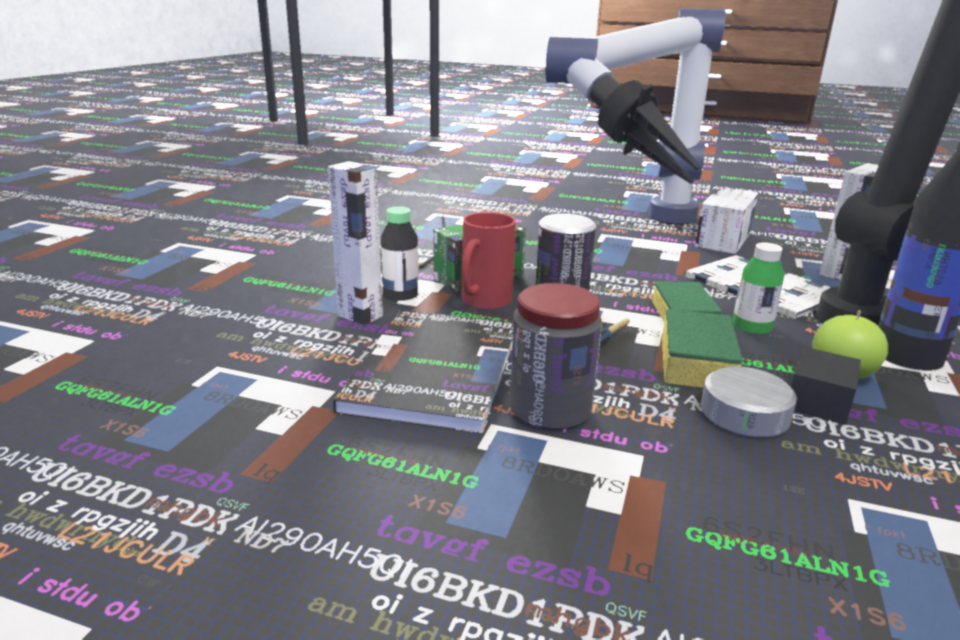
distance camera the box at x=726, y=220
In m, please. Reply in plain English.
1.127 m.
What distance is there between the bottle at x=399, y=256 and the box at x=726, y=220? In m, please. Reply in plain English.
Straight line: 0.556 m.
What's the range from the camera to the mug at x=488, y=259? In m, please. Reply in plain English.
Somewhere near 0.892 m.
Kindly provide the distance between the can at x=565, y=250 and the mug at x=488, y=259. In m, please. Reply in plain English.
I'd say 0.099 m.
